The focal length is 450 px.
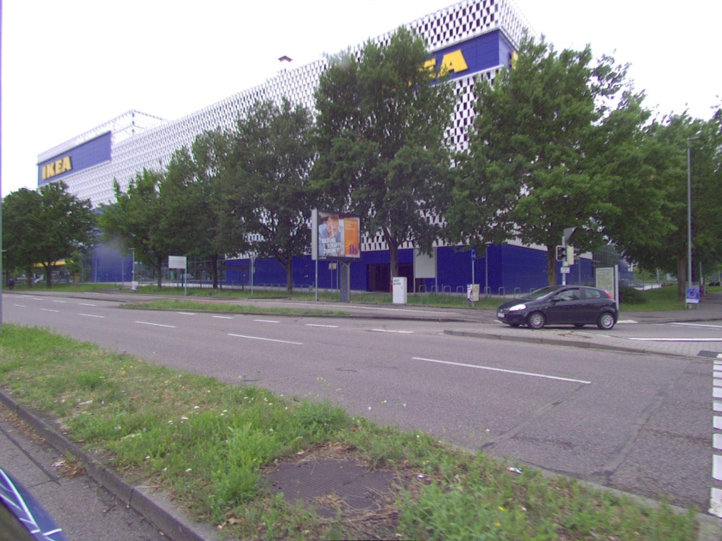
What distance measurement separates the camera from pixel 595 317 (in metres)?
14.5

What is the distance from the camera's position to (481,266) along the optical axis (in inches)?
1677

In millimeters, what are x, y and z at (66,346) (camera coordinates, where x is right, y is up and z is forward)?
(-5436, -1372, 8470)

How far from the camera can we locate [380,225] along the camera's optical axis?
28818 mm

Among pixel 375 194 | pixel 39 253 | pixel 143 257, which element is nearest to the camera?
pixel 375 194

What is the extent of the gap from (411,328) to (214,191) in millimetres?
31670

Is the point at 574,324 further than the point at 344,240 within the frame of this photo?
No

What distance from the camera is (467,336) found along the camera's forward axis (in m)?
11.2

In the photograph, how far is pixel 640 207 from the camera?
22514 mm

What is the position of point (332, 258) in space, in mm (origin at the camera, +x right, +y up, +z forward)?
(-1634, 703, 26433)

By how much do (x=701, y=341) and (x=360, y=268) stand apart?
137 ft

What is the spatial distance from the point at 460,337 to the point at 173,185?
137 ft

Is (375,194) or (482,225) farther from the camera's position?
(375,194)

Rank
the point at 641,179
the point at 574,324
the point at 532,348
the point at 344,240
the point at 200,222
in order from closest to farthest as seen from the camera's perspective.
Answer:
the point at 532,348 < the point at 574,324 < the point at 641,179 < the point at 344,240 < the point at 200,222

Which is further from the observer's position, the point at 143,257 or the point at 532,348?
the point at 143,257

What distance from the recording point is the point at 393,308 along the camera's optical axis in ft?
77.0

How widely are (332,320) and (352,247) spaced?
1069 cm

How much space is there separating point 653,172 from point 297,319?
17721 millimetres

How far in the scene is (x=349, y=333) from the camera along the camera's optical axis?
12451 mm

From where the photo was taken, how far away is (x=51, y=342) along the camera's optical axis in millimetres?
9128

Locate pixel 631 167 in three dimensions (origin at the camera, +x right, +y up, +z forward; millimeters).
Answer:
(13348, 4953, 21859)

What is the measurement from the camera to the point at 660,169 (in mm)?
22742

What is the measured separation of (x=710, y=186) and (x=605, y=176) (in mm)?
13250
